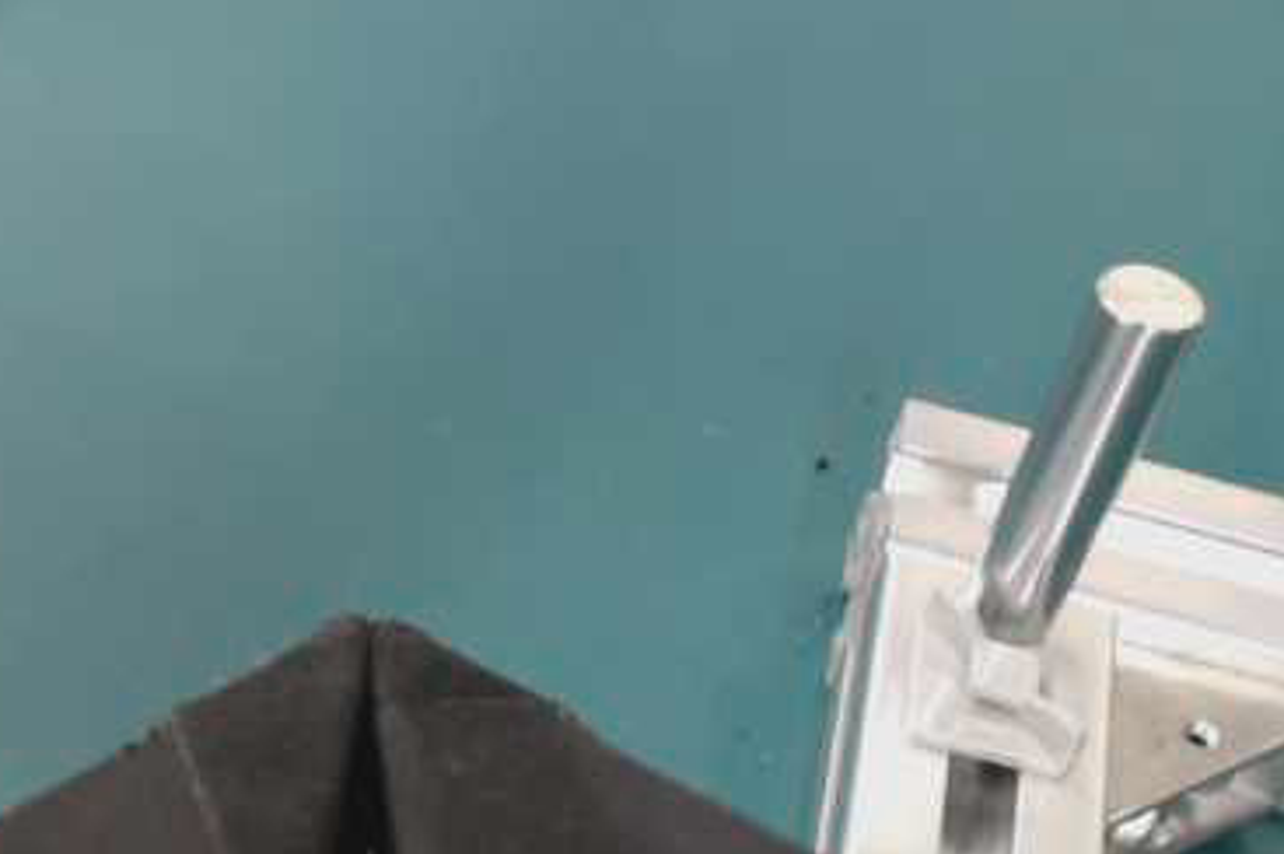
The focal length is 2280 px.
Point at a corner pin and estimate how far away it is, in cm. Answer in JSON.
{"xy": [1093, 449], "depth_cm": 25.7}
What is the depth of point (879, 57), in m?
0.414
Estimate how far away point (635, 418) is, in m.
0.340
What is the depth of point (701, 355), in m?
0.351
